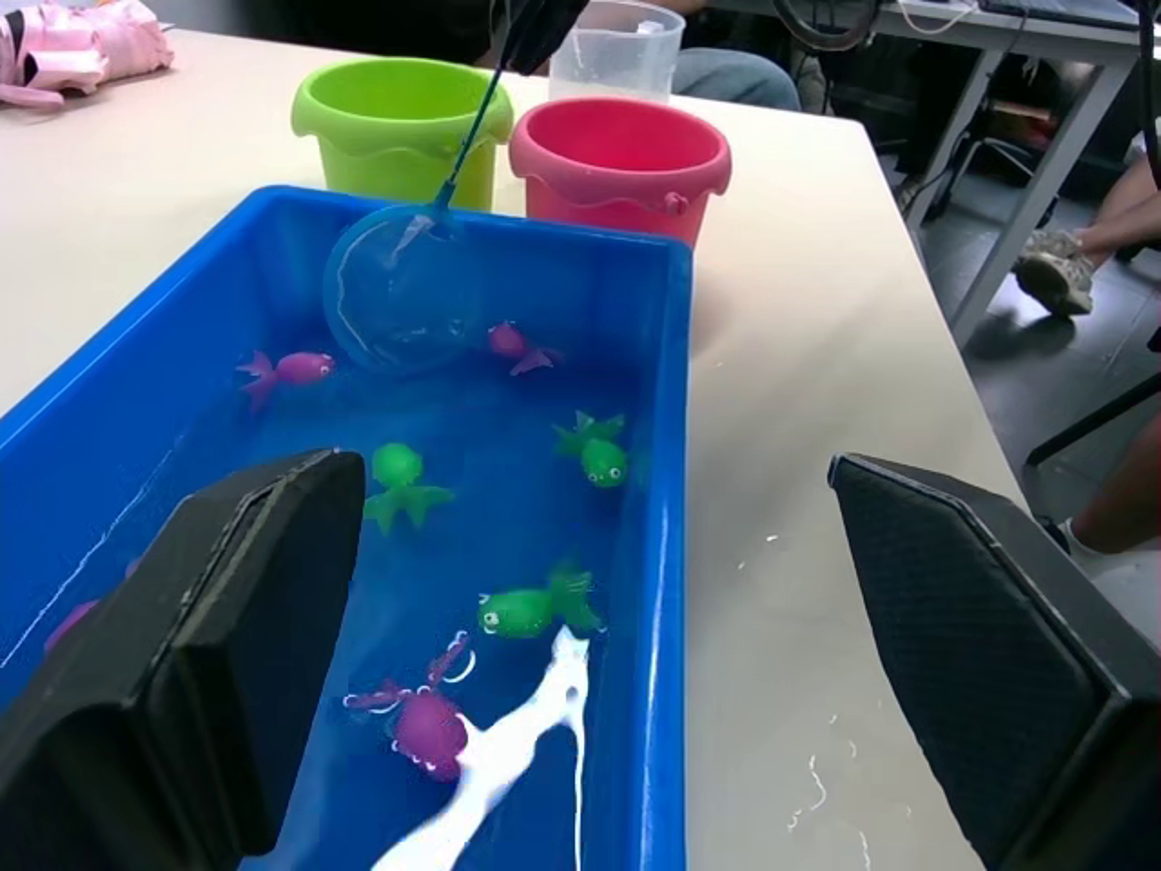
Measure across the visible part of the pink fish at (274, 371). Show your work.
Actual span ≈ 3.4 cm
Edges: (244, 386), (316, 352)
Apparent span = √((316 − 244)² + (386 − 352)²) = 80 px
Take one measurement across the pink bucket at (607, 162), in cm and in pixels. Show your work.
Actual span ≈ 11.8 cm
Edges: (510, 145), (726, 184)
Apparent span = √((726 − 510)² + (184 − 145)²) = 219 px
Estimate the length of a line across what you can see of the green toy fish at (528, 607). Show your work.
Actual span ≈ 3.7 cm
Edges: (478, 619), (587, 594)
Apparent span = √((587 − 478)² + (619 − 594)²) = 112 px
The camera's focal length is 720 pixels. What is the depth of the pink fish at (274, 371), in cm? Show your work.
Distance from the camera = focal length × actual span ÷ apparent span = 720 × 3.4 ÷ 80 = 30.6 cm
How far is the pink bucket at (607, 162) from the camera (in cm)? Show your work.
Distance from the camera = focal length × actual span ÷ apparent span = 720 × 11.8 ÷ 219 = 38.8 cm
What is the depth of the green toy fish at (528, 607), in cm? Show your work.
Distance from the camera = focal length × actual span ÷ apparent span = 720 × 3.7 ÷ 112 = 23.8 cm
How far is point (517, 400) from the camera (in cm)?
32.8
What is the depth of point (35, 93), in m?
0.60
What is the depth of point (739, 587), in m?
0.27
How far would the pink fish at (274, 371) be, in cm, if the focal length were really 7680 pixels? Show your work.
Distance from the camera = focal length × actual span ÷ apparent span = 7680 × 3.4 ÷ 80 = 326.4 cm
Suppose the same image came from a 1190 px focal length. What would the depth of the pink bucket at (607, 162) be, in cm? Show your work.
Distance from the camera = focal length × actual span ÷ apparent span = 1190 × 11.8 ÷ 219 = 64.1 cm
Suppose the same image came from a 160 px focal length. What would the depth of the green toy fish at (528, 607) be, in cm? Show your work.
Distance from the camera = focal length × actual span ÷ apparent span = 160 × 3.7 ÷ 112 = 5.3 cm
